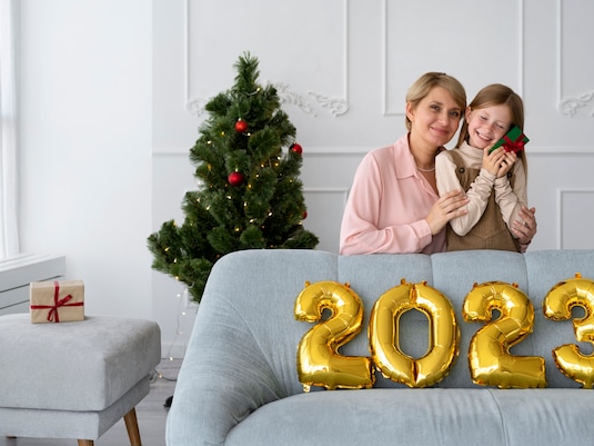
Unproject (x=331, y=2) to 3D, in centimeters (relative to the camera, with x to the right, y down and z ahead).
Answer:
(20, -125, 442)

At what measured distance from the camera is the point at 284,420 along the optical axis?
6.16 feet

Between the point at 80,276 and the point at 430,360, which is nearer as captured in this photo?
the point at 430,360

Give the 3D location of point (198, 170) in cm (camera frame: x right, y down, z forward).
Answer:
(-47, -25, 373)

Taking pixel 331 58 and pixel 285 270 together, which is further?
pixel 331 58

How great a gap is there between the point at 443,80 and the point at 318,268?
2.48ft

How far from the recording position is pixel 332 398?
2.00 metres

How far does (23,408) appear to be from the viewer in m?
2.50

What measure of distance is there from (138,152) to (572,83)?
2621mm

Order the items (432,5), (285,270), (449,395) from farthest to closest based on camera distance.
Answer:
1. (432,5)
2. (285,270)
3. (449,395)

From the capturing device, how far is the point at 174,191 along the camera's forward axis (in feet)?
14.8

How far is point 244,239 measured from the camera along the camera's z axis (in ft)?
11.7

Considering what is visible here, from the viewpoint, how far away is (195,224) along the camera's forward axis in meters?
3.72

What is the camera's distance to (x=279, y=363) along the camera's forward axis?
2.28m

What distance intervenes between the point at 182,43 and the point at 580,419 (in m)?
3.31

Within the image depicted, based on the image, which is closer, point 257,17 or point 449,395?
point 449,395

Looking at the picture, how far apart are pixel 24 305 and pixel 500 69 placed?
294 cm

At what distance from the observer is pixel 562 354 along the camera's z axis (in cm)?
219

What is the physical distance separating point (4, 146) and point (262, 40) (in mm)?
1685

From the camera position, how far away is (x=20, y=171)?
4944mm

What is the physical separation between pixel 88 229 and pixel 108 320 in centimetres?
219

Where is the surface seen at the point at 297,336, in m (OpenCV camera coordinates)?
(0.00, 0.34, 2.31)

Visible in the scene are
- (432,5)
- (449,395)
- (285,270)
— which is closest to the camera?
(449,395)
